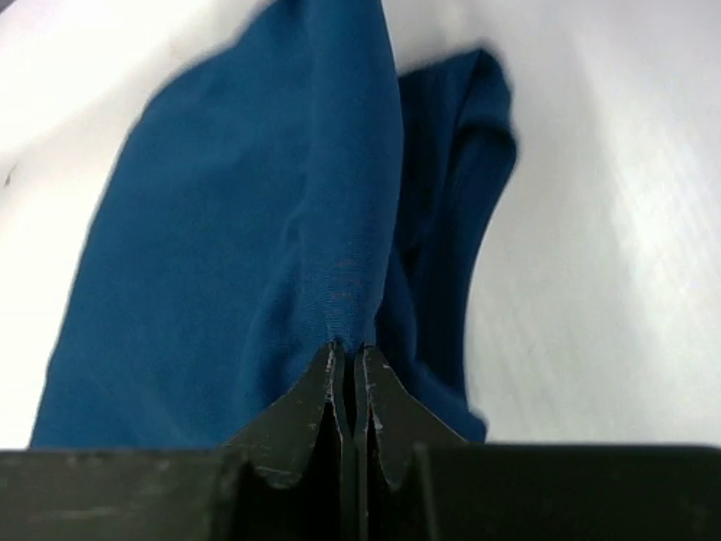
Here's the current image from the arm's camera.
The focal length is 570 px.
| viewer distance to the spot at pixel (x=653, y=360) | 17 centimeters |
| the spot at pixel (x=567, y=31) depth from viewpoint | 24 centimeters |
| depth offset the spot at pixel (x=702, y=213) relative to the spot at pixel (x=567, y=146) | -3 centimeters |
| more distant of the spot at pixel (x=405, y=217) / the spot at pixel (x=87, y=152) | the spot at pixel (x=87, y=152) |
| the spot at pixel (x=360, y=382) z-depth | 12 centimeters |
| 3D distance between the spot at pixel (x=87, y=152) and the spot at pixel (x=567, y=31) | 33 centimeters |
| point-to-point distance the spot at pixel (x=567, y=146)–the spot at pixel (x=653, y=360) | 9 centimeters |
